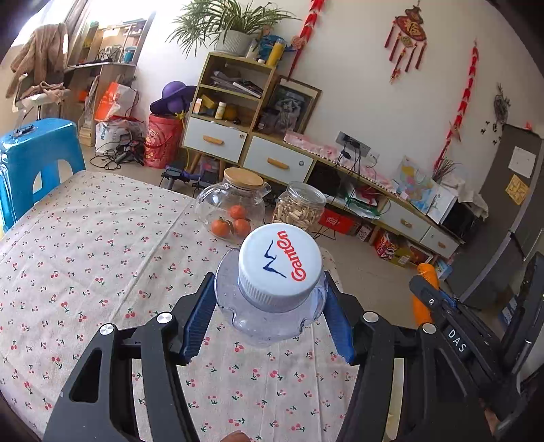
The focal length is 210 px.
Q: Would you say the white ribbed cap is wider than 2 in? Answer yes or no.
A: no
